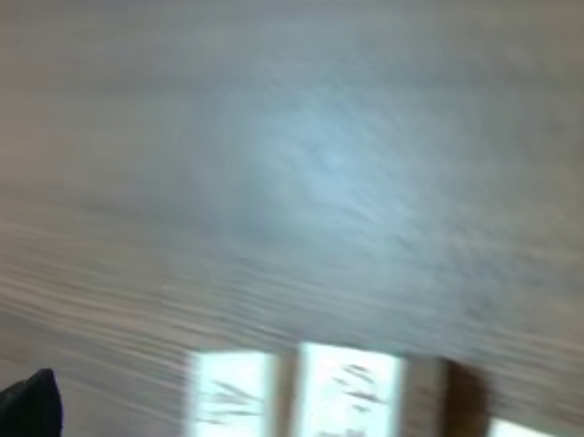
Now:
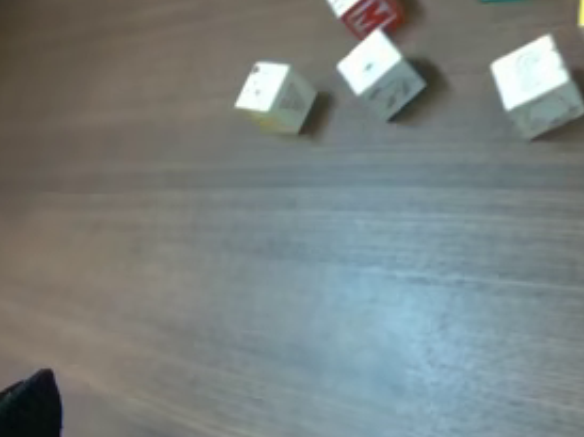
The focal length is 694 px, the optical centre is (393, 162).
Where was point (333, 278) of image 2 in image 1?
[186, 110]
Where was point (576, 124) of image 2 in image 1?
out of view
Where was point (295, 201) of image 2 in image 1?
[139, 21]
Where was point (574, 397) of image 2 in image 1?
[478, 229]
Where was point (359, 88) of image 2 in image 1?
out of view
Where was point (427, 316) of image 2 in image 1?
[298, 146]
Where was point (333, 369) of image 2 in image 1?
[189, 221]
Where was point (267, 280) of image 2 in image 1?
[109, 121]
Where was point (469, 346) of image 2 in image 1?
[350, 178]
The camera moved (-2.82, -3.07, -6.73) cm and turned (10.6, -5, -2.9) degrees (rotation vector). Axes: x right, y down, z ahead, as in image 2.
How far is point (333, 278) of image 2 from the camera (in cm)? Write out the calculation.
Same point in image 1: (186, 110)
Lens distortion: small
Without the rotation = (186, 110) rotated by (-10.6, 5, 2.9) degrees = (250, 230)
Shift in x = 250 - 333 = -83 px
Pixels from centre = 250 - 393 = -143 px
Depth = (focal length * move right - pixels from centre * move ahead) / shift = (694 * (-2.82) - (-143) * (-6.73)) / (-83) = (-1957.08 - 962.39) / (-83) = -2919.47 / (-83) = 35.2 cm
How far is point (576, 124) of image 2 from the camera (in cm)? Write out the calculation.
Same point in image 1: out of view, so can't triangulate
Depth: about 31.9 cm
